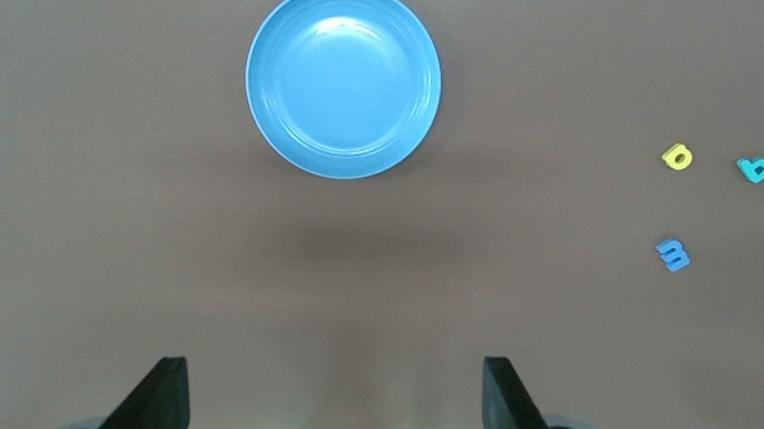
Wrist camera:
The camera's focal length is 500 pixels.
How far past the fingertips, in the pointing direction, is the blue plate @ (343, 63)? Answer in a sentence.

Measured along the approach axis, the fingertips are short of the blue plate @ (343, 63) by 36.9 cm.

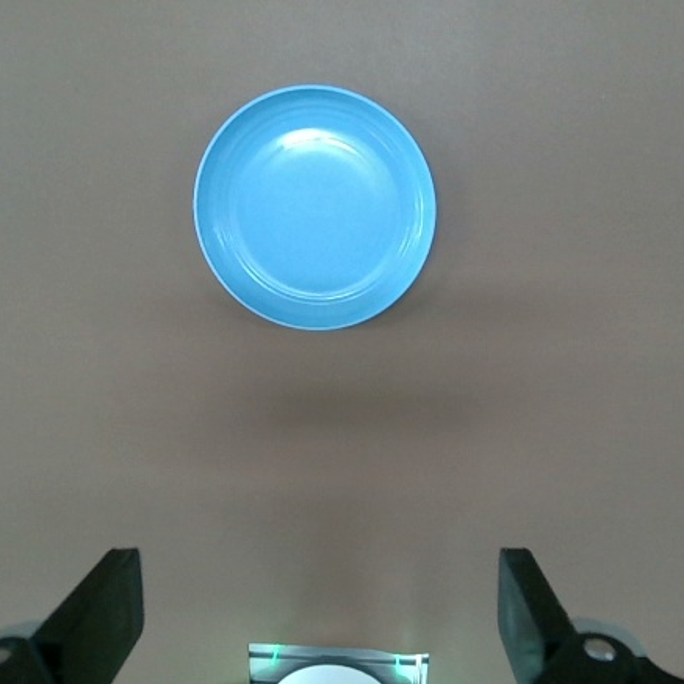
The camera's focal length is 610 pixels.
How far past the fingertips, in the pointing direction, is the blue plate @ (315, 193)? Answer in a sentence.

Measured along the approach axis, the fingertips are short of the blue plate @ (315, 193) by 35.7 cm.

